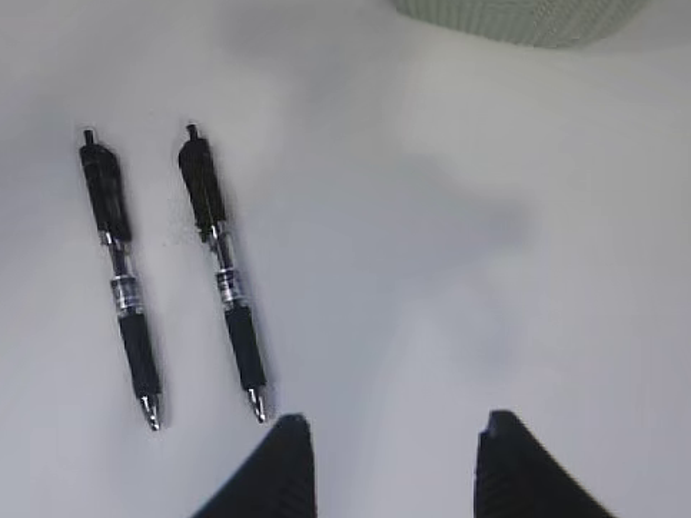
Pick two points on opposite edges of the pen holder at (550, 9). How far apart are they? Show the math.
Real size ≈ 11.7 cm
Edge pixels: (398, 8), (641, 8)
Size in the image = 641 - 398 = 243 px
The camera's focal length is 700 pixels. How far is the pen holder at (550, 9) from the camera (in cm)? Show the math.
Distance from the camera = focal length · real size / size in the image = 700 · 11.7 / 243 = 33.7 cm
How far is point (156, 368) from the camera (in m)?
0.328
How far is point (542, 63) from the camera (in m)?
0.361
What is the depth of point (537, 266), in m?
0.344
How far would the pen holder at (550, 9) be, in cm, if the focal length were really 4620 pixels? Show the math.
Distance from the camera = focal length · real size / size in the image = 4620 · 11.7 / 243 = 222.4 cm
